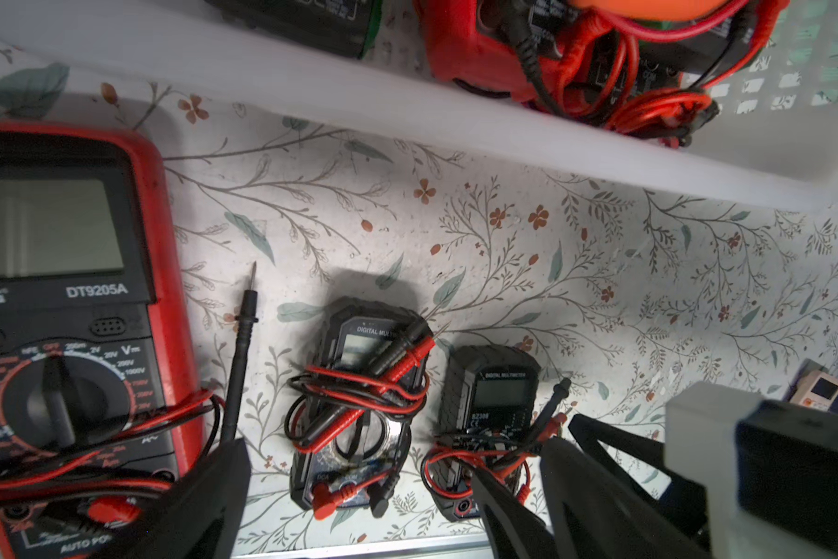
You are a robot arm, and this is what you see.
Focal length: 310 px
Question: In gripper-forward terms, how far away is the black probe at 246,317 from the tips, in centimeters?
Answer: 7.7

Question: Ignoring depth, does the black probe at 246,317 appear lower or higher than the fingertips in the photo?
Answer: Higher.

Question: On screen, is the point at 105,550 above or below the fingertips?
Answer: Below.

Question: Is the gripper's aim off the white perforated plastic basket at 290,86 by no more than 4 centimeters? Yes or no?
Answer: No.

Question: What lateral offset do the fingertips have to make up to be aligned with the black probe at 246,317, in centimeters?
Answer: left: 7.6

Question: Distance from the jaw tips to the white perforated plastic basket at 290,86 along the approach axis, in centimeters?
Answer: 1.8

